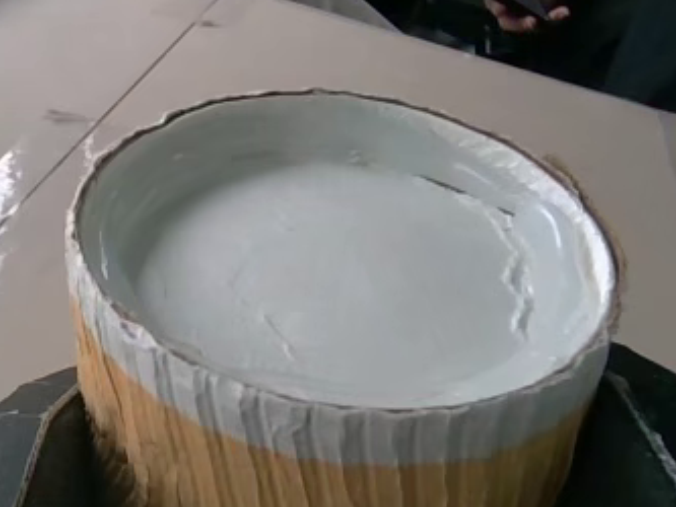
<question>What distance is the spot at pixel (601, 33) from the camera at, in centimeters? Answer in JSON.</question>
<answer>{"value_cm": 97.5}</answer>
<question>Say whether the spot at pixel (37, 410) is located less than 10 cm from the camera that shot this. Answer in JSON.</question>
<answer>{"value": true}</answer>
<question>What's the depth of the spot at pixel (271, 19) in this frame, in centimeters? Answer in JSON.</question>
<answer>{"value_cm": 59.7}</answer>
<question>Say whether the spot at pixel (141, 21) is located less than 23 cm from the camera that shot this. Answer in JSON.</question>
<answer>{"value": false}</answer>
